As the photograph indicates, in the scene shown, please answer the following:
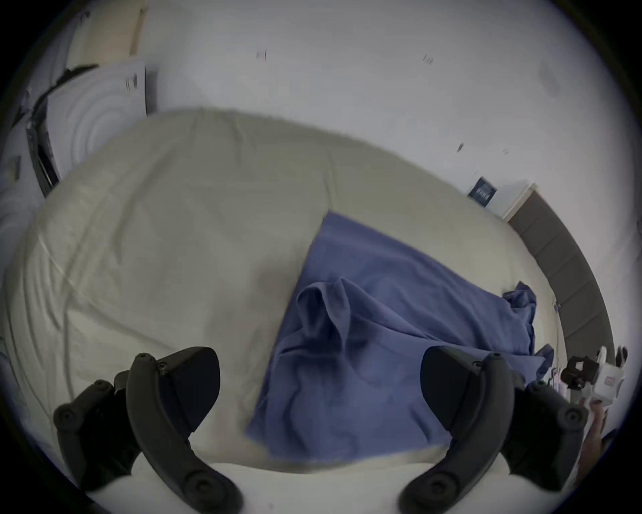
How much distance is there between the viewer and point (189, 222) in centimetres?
21.2

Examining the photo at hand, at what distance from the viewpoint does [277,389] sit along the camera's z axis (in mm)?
140

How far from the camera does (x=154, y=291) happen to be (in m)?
0.151

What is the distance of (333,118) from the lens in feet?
2.175

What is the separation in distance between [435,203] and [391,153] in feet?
1.400

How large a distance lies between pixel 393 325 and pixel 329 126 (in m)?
0.806

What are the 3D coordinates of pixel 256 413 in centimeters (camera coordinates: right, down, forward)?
(-5.6, 13.5, 12.2)

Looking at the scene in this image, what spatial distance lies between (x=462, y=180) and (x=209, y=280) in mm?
1143

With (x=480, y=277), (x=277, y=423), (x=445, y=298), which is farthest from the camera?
(x=480, y=277)

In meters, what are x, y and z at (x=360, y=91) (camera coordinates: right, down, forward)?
(0.160, -0.671, 0.563)

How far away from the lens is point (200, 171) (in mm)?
279

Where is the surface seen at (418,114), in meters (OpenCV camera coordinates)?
(0.416, -0.614, 0.591)

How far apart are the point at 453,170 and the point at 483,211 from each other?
257 millimetres

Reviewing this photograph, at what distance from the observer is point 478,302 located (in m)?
0.277

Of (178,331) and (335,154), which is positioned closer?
(178,331)

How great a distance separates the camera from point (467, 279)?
30.5 centimetres

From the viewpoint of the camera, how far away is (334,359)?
0.551ft

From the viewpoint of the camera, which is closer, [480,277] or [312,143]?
[480,277]

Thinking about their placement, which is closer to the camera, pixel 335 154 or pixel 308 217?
pixel 308 217

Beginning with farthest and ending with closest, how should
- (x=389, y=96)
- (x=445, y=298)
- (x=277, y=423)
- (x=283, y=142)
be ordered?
(x=389, y=96) → (x=283, y=142) → (x=445, y=298) → (x=277, y=423)

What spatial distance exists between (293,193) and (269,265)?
0.484 ft

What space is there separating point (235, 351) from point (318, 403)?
0.292 ft

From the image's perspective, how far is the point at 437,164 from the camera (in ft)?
2.447
